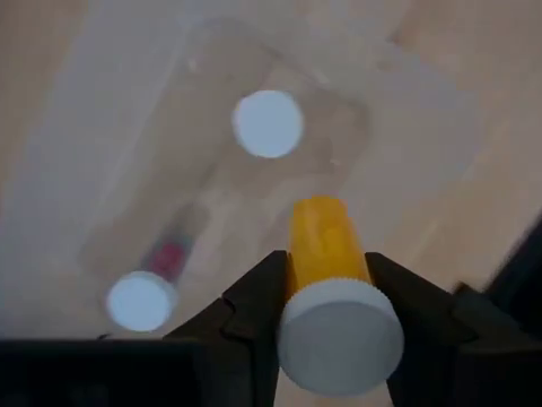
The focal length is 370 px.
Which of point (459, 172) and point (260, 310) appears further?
point (459, 172)

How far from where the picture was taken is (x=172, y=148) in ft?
0.703

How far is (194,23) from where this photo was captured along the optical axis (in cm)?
19.7

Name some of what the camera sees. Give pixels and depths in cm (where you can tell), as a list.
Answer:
- amber medicine bottle (321, 244): 9.4 cm
- clear bin (407, 124)

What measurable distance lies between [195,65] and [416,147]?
13.9 centimetres

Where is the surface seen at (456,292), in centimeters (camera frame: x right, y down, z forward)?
(13.3, 6.4, 25.2)

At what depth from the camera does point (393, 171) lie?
226mm

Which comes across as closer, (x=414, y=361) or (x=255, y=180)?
(x=414, y=361)

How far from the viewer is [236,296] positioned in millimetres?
74

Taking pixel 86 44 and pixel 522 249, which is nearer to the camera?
pixel 86 44

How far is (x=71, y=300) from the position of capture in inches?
9.24

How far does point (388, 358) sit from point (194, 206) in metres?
0.169

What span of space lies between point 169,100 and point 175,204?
0.196 feet

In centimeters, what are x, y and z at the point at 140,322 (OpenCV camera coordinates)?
(-5.9, 5.4, 16.9)

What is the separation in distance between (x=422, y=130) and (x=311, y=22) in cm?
9.2

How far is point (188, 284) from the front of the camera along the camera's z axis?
23.7 cm

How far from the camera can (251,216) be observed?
228 mm

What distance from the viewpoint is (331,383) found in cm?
7.5
